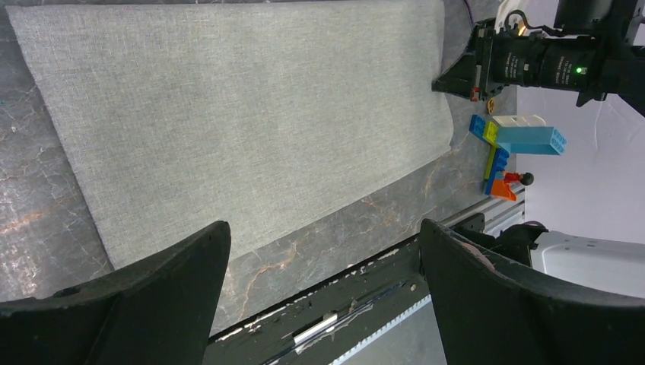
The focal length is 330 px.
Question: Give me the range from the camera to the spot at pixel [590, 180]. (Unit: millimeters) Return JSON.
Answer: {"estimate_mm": 671}

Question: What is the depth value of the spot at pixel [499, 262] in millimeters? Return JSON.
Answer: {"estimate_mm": 92}

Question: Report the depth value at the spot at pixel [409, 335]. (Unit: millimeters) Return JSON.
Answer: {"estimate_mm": 558}

